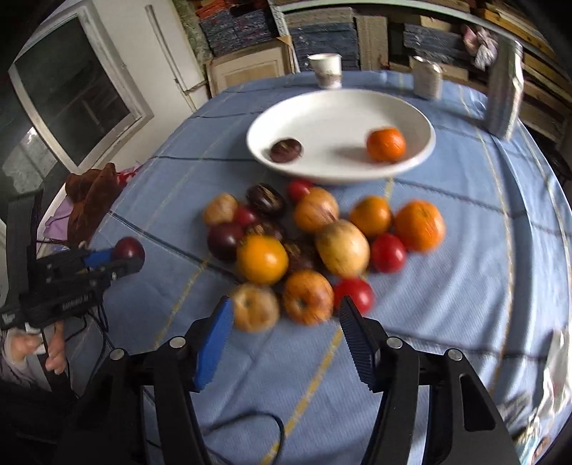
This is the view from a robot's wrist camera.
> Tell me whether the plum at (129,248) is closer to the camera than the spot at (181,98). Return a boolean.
true
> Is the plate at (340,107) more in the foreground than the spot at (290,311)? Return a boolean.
false
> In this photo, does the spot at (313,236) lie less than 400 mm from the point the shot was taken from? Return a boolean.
true
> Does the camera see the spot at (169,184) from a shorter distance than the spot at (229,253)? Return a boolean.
false
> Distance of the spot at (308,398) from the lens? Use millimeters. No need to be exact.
137 mm
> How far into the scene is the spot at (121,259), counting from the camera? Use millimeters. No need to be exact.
172 mm
